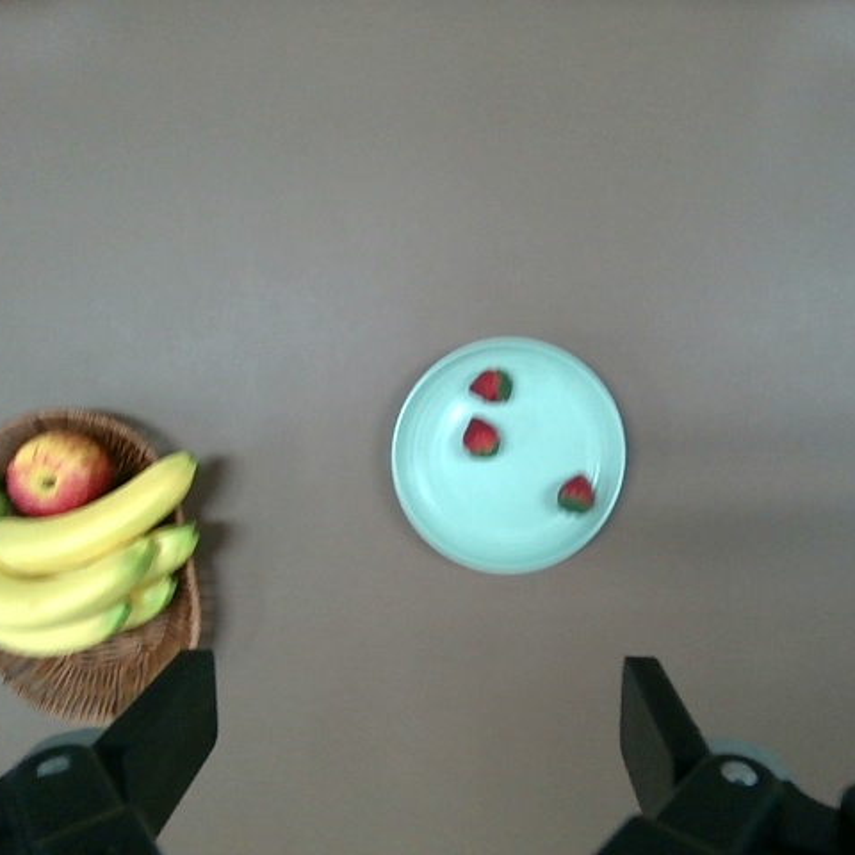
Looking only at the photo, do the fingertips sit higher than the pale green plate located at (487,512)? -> no
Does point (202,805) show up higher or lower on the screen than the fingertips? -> lower
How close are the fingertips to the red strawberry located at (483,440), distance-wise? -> 0.425 metres
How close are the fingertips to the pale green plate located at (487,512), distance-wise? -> 0.449 metres
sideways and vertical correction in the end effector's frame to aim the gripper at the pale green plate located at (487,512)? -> 0.031 metres to the right / 0.045 metres down
